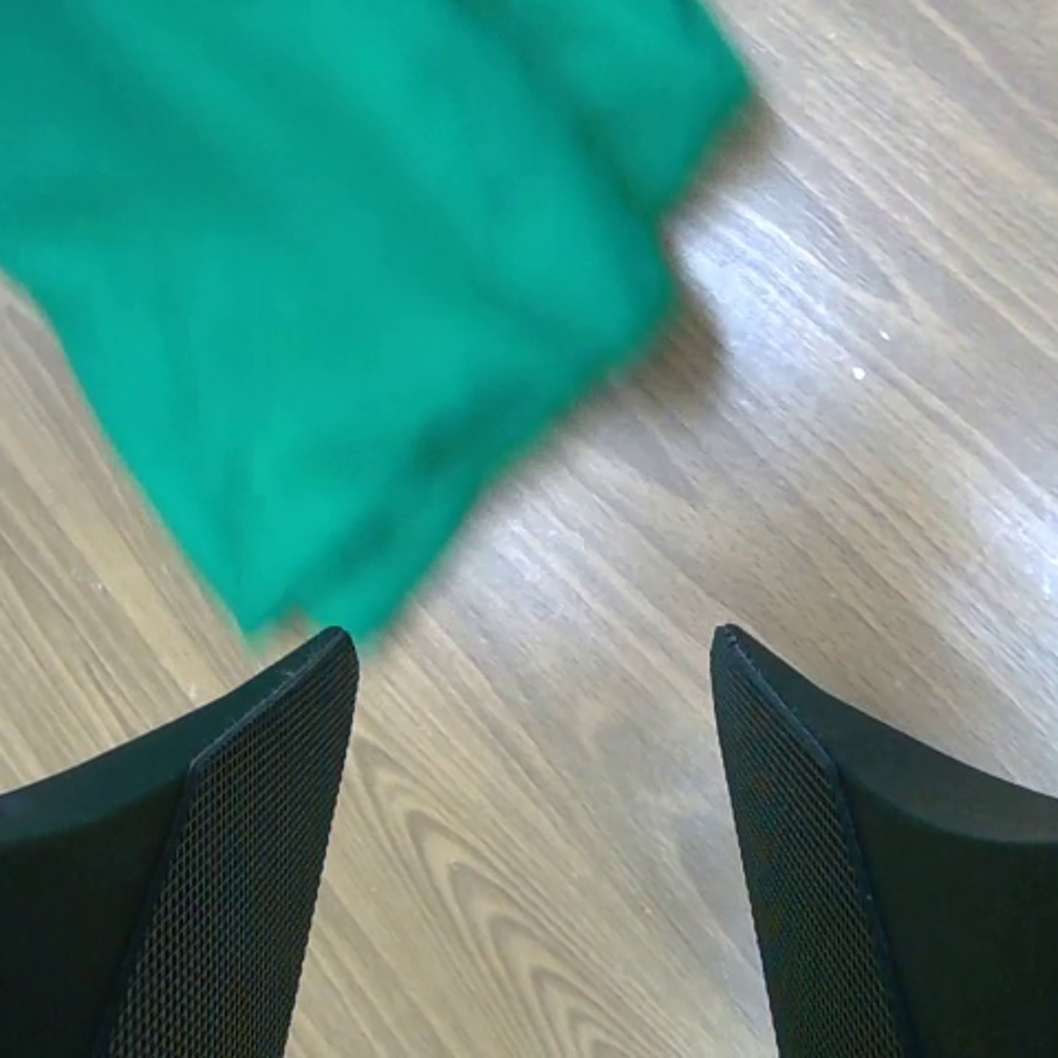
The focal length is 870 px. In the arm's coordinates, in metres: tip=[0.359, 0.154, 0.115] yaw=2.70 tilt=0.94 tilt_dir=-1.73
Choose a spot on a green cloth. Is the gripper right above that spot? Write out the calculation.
Green cloth: at (333, 243)
Going straight down, the gripper lands at: (671, 607)
Offset right in the image ≈ -0.103 m
Offset up in the image ≈ 0.113 m
Image right, in the arm's axes = (cos(yaw), sin(yaw)) = (cos(2.70), sin(2.70)) = (-0.904, 0.427)
Image up, in the arm's axes = (-sin(yaw), cos(yaw)) = (-0.427, -0.904)
Move = offset right × image right + offset up × image up = -0.103 × (-0.904, 0.427) + 0.113 × (-0.427, -0.904) = (0.045, -0.146) m
Target = tip + move = (0.359, 0.154) + (0.045, -0.146) = (0.404, 0.008) m
Distance to move = √(0.045² + (-0.146)²) = 0.153 m
Lined up (within 0.02 m)? 0.153 ≥ 0.02, so no
